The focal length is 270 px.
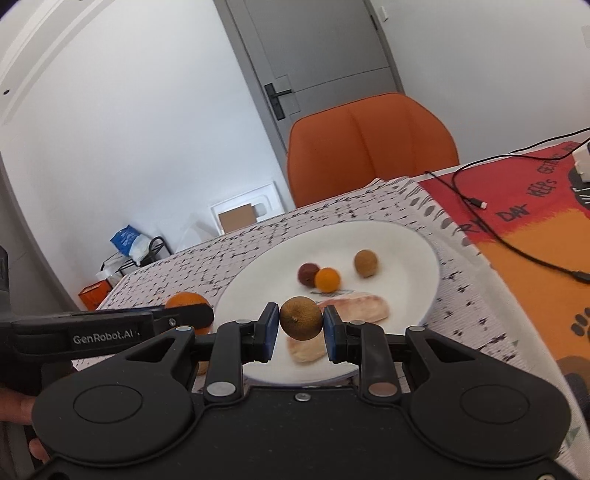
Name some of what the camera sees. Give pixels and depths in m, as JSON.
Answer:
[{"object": "small brown fruit", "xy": [301, 323], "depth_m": 0.123}]

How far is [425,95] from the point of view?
119.1cm

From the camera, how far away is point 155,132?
154.3cm

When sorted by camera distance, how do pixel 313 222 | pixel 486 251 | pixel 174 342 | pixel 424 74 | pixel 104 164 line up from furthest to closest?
pixel 104 164 → pixel 424 74 → pixel 313 222 → pixel 486 251 → pixel 174 342

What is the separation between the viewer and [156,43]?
1.25 meters

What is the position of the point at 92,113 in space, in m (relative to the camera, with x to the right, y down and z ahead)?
(-1.558, -0.961, 1.422)

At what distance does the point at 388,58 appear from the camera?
1.33 meters

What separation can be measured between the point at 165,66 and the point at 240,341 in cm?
192.3

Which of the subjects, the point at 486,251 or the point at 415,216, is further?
the point at 415,216

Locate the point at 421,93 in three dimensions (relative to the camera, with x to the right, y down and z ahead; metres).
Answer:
(0.636, -0.804, 1.220)

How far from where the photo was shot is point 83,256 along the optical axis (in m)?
1.95

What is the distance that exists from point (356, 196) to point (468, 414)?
1.465 ft

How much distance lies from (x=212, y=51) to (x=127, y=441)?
1837 mm

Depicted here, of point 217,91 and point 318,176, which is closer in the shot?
point 318,176

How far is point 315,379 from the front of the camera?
6.08 inches

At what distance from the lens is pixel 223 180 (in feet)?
5.59

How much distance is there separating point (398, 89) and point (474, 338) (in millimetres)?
1677

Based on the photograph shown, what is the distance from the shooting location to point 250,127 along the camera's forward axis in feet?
5.10
